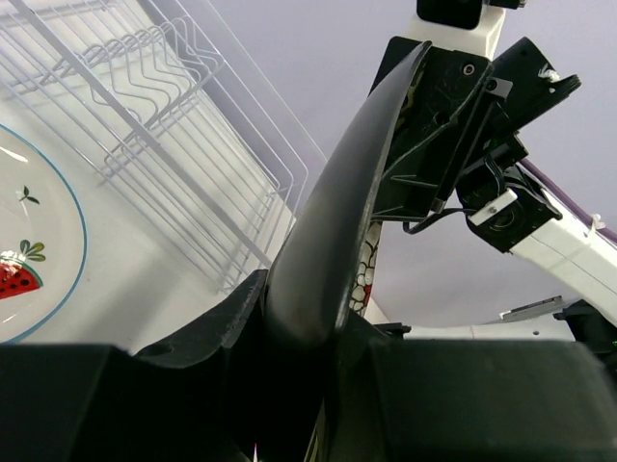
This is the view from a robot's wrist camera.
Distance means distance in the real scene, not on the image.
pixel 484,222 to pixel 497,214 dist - 1.3 cm
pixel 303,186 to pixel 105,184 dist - 40.4 cm
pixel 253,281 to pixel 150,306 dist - 29.9 cm
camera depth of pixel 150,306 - 38.8 cm
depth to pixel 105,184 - 40.4 cm
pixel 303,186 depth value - 74.5 cm
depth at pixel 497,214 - 31.2 cm
